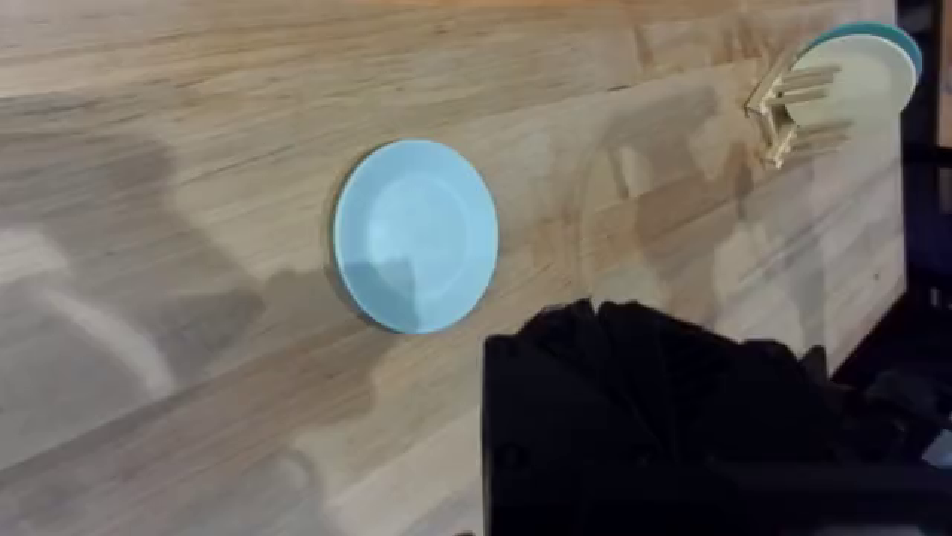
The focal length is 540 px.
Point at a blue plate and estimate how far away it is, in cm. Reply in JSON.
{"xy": [414, 216], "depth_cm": 32.4}
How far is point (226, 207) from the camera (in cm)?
26.4
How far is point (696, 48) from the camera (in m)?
0.51
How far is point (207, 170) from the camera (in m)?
0.26
